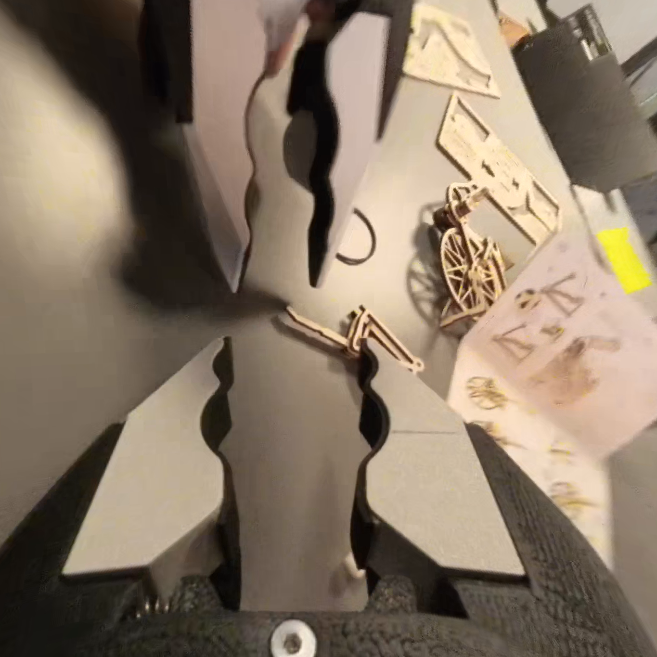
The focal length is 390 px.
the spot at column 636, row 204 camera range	212.3 cm
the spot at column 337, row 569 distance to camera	15.5 cm
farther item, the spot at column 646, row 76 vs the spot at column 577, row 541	the spot at column 646, row 76
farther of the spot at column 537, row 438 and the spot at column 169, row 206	the spot at column 537, row 438
